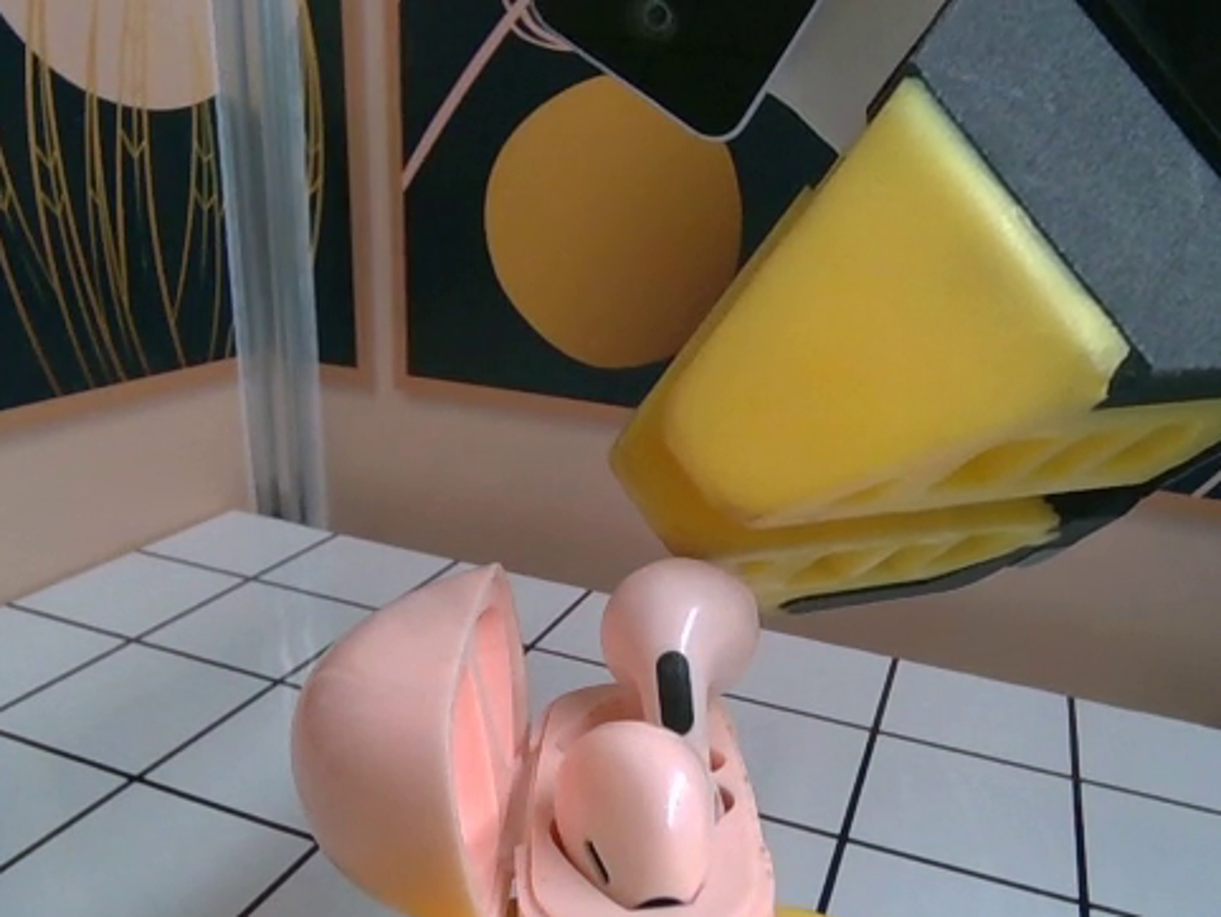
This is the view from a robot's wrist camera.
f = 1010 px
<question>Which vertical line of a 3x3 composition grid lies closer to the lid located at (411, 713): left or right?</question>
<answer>Left.</answer>
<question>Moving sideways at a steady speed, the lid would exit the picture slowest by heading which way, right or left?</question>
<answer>Right.</answer>
